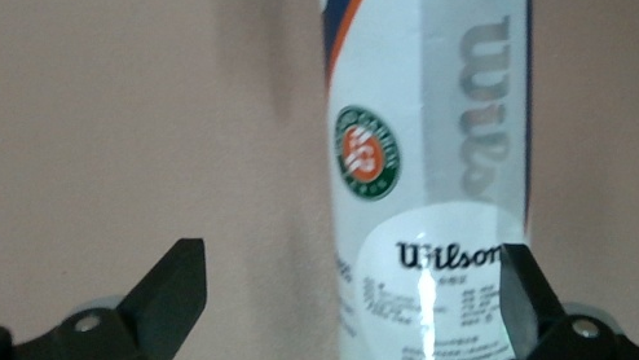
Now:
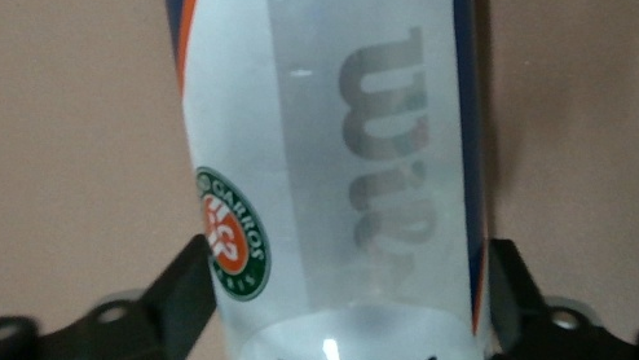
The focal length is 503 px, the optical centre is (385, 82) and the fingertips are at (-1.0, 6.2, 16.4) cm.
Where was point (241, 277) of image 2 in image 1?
[375, 182]
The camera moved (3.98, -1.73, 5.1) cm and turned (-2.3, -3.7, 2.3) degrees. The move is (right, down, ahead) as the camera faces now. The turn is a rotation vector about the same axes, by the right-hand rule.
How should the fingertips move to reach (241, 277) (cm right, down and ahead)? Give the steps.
Same point in image 1: (375, 182)
Lens distortion: small
Corrected for the turn = (375, 182) rotated by (2.3, 3.7, -2.3) degrees = (411, 161)
Shift in x = 411 - 241 = 170 px
Pixels from centre = 411 - 385 = 26 px
Depth = (focal length · move right - pixels from centre · move ahead) / shift = (503 · 3.98 - 26 · 5.1) / 170 = (2001.94 - 132.6) / 170 = 1869.34 / 170 = 11.0 cm
Right of the camera = (x - centre x) · depth / focal length = (241 - 385) · 11.0 / 503 = -3.1 cm
Down from the camera = (y - centre y) · depth / focal length = (277 - 82) · 11.0 / 503 = 4.3 cm
Offset = (right, down, depth) - fingertips = (-3.1, 4.3, 11.0) - (-1.0, 6.2, 16.4) = (-2.1, -1.9, -5.4) cm
Between the fingers? no
